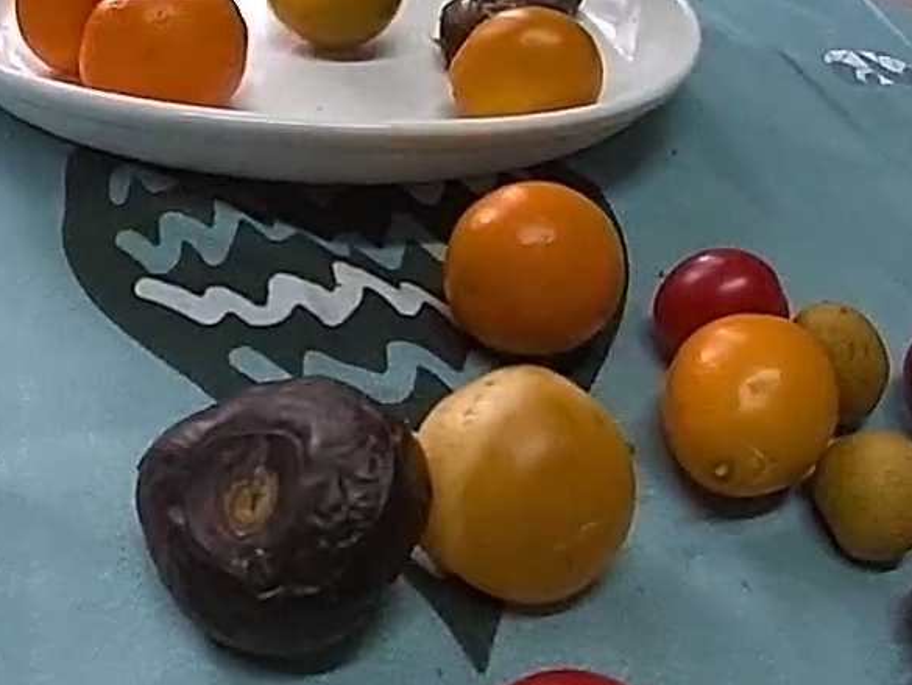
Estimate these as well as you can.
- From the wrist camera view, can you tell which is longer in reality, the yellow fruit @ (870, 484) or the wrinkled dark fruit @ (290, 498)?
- The wrinkled dark fruit
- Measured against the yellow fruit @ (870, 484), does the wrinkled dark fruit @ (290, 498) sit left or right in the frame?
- Left
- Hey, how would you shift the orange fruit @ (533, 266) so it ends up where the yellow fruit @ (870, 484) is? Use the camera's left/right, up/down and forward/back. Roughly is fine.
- 6 cm to the right, 4 cm down and 2 cm back
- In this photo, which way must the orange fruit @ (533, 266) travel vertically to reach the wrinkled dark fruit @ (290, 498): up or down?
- Down
